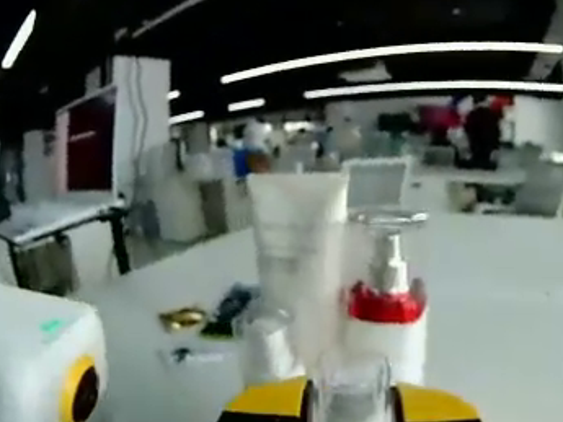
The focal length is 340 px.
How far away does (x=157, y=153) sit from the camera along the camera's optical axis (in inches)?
148.72

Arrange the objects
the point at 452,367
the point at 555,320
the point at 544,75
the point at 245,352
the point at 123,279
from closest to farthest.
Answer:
the point at 245,352, the point at 452,367, the point at 555,320, the point at 123,279, the point at 544,75

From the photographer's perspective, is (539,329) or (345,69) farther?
(345,69)

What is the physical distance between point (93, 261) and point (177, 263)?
1.410 m

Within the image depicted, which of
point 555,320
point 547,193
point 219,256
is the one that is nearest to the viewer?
point 555,320

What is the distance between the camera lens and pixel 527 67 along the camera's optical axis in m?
3.153

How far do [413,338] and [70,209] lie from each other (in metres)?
0.715

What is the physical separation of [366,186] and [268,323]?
5.648 feet

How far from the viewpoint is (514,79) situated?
3.274 metres

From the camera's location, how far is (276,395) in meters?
0.092

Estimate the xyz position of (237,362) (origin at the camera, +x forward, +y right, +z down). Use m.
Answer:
(0.325, -0.050, 0.150)

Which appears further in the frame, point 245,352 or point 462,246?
point 462,246

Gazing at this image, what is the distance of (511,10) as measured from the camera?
2.705 meters

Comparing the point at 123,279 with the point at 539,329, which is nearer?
the point at 539,329

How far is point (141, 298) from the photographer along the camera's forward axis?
0.507m

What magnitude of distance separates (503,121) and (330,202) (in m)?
4.363

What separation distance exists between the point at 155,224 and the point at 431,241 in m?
3.638

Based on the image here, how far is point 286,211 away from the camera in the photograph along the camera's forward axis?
0.590 feet

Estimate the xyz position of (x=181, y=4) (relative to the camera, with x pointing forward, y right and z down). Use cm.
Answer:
(311.2, -116.8, -216.4)

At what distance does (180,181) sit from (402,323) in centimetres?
366.3

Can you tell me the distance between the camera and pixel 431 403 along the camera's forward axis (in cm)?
8.2

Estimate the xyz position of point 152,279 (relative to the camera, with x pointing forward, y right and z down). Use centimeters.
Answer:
(59.6, -24.0, 12.0)

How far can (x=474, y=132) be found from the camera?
3.415 meters
